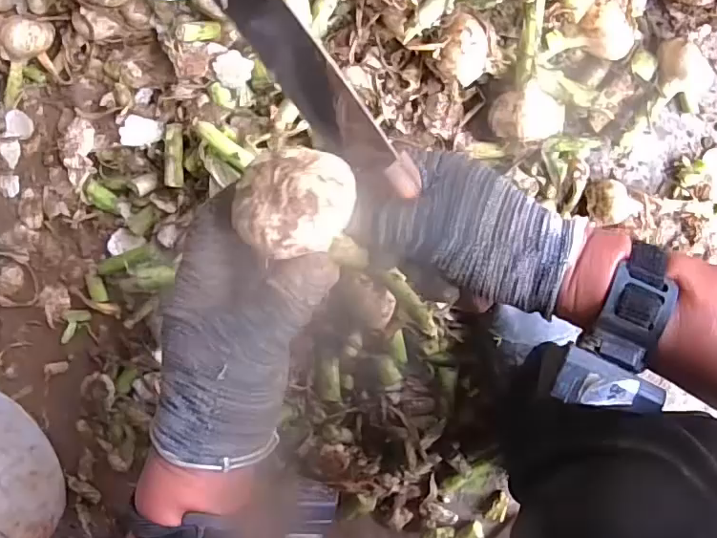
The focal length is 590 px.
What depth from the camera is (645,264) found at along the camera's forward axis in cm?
27.4

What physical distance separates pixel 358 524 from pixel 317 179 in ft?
1.59

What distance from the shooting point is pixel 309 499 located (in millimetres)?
289

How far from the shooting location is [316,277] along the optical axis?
0.26 meters

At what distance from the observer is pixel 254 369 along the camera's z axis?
0.840 feet

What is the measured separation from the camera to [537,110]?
1.455 ft

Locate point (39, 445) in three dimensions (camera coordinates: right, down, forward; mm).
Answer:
(-359, 185, 566)

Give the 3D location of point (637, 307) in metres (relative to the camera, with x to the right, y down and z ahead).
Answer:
(0.139, 0.015, 0.271)

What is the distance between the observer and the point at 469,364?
529 mm

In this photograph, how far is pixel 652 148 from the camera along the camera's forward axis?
1.618 ft

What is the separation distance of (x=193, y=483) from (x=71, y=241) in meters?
0.36

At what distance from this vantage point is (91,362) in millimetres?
552

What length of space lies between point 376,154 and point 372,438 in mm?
318

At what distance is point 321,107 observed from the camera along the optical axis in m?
0.31

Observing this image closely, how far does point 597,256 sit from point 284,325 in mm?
160

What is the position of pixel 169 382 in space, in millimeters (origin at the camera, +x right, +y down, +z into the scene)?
(-90, 52, 266)
